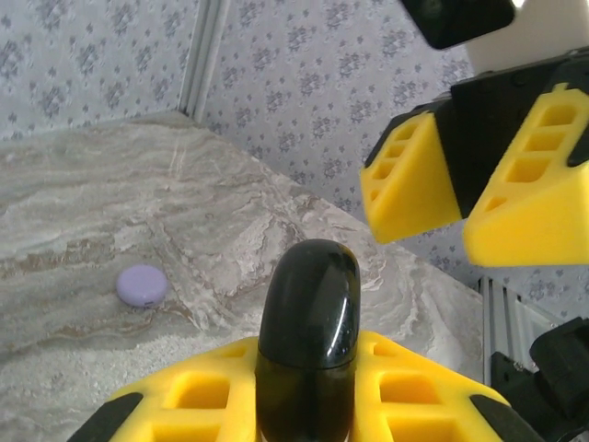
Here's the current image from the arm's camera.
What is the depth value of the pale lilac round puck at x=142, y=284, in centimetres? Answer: 37.0 cm
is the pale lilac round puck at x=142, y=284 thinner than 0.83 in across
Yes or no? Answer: No
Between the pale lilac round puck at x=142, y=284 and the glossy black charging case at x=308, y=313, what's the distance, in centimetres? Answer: 34.7 cm
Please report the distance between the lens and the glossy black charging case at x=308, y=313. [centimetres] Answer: 6.7 cm
